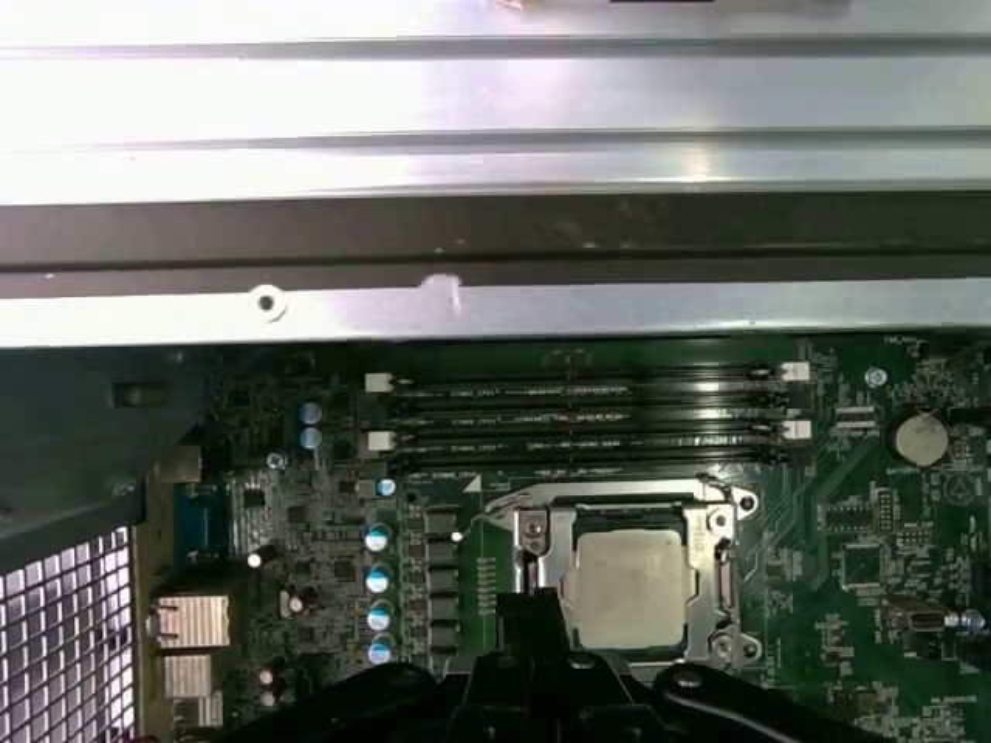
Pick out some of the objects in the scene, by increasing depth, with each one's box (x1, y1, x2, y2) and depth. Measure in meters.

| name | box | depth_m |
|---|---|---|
| black plastic part | [653, 664, 884, 743] | 0.100 |
| metal mesh grille | [0, 529, 135, 743] | 0.160 |
| blue silver capacitor | [365, 563, 392, 594] | 0.219 |
| blue silver capacitor | [367, 599, 393, 632] | 0.219 |
| blue silver capacitor | [299, 427, 324, 450] | 0.219 |
| blue silver capacitor | [299, 401, 324, 426] | 0.220 |
| blue silver capacitor | [364, 523, 390, 553] | 0.220 |
| blue silver capacitor | [367, 633, 395, 666] | 0.223 |
| metal CPU socket bracket | [513, 478, 762, 675] | 0.223 |
| black RAM slot | [386, 389, 793, 419] | 0.228 |
| black RAM slot | [389, 433, 777, 458] | 0.229 |
| black RAM slot | [398, 419, 780, 450] | 0.230 |
| black RAM slot | [386, 406, 787, 435] | 0.230 |
| black RAM slot | [390, 378, 785, 406] | 0.230 |
| green computer motherboard | [177, 334, 991, 741] | 0.233 |

